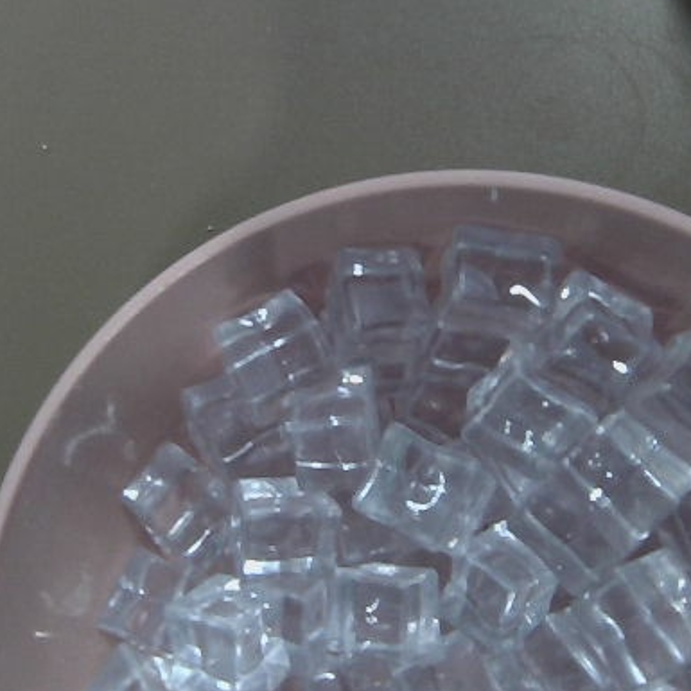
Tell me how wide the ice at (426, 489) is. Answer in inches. Approx. 1.1 inches.
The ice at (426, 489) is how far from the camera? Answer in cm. Approx. 19.9 centimetres.
